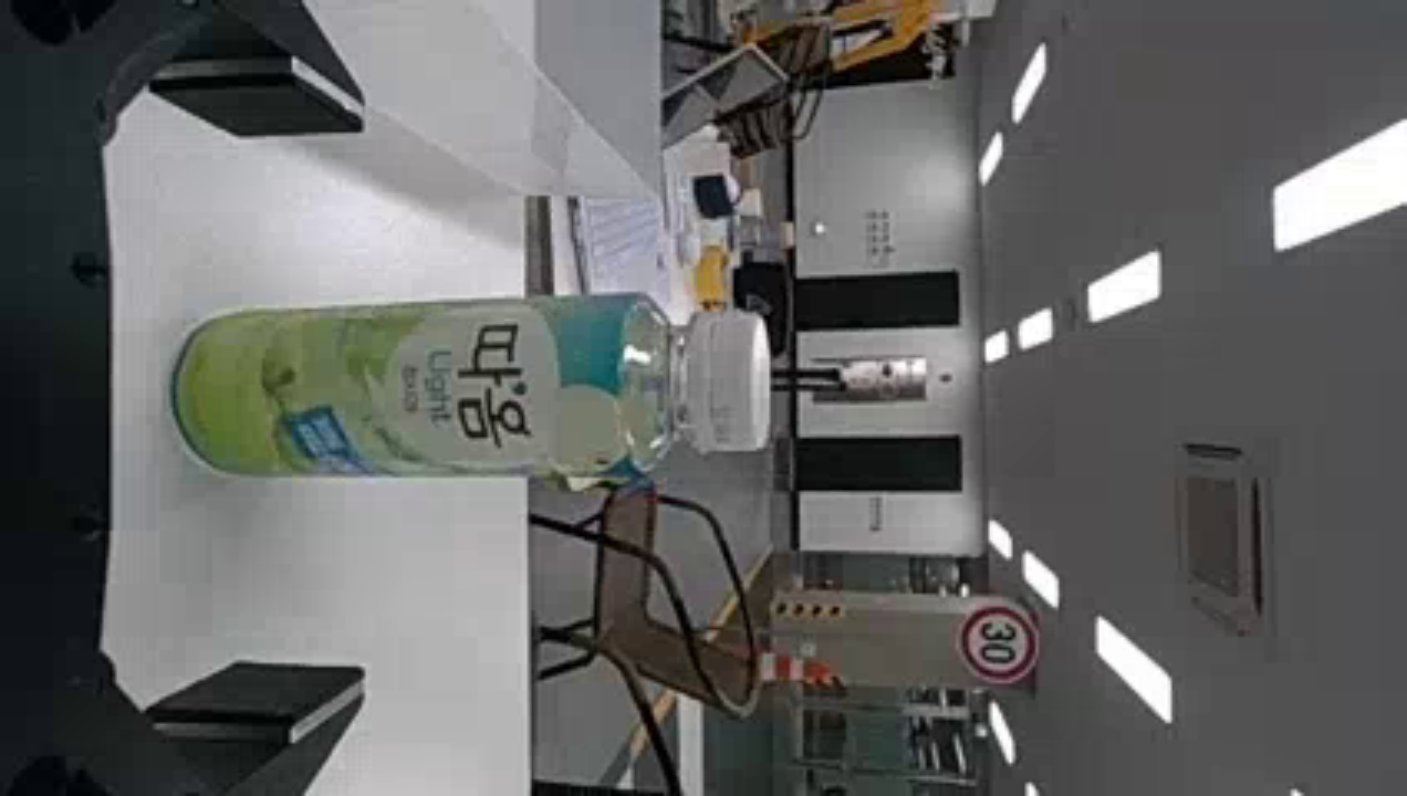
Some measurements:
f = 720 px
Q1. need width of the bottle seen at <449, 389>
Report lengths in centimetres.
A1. 5.0

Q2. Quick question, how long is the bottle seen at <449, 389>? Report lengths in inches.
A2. 7.1

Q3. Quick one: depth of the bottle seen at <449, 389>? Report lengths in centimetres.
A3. 20.1

